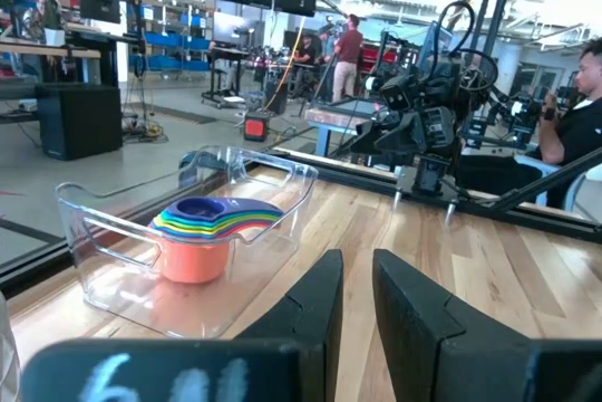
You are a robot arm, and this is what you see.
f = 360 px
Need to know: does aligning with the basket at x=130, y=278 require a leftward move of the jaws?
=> yep
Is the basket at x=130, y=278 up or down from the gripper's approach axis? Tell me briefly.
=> Move down.
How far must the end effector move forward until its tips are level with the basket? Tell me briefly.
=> 23.0 cm from the fingertips.
